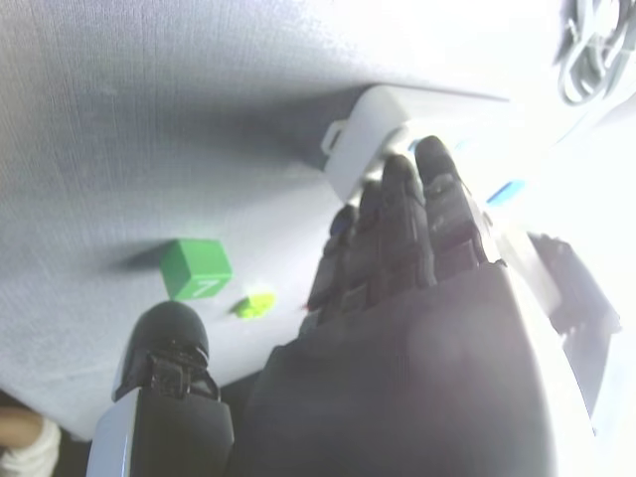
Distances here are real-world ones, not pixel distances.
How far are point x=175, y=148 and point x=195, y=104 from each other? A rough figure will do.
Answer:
approx 3 centimetres
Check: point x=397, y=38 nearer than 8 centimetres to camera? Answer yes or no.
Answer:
No
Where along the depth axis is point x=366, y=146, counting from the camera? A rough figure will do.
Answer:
Roughly 20 centimetres.
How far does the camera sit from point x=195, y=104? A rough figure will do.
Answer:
About 16 centimetres from the camera.
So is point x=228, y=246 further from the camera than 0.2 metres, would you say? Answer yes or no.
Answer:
Yes
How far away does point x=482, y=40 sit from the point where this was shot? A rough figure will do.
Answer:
Roughly 21 centimetres from the viewpoint.
